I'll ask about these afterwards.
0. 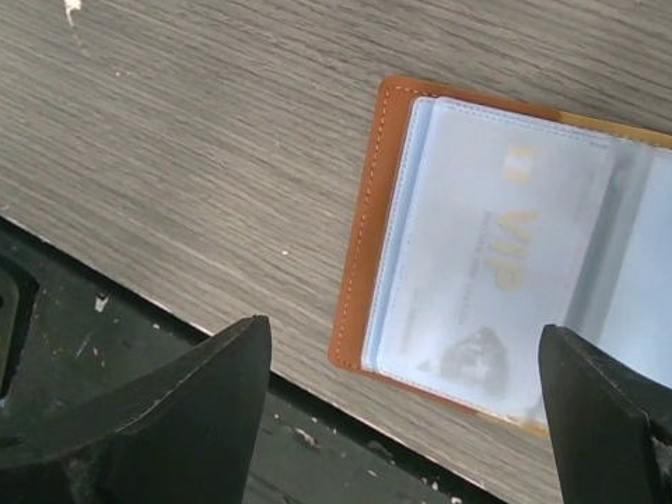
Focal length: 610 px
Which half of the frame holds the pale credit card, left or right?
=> Right
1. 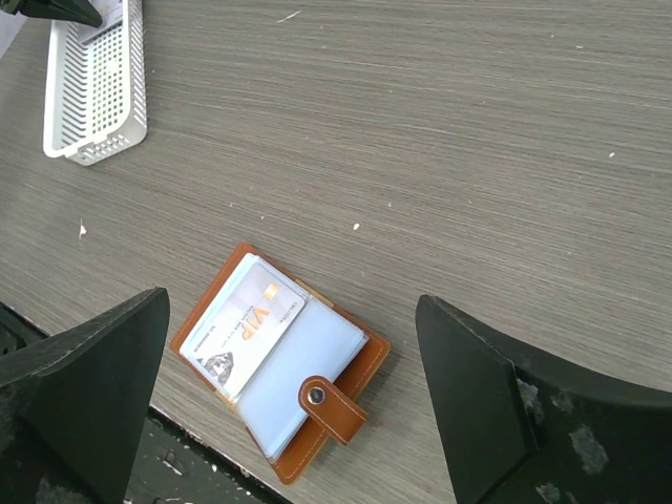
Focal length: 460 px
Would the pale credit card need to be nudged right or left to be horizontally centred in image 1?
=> Right
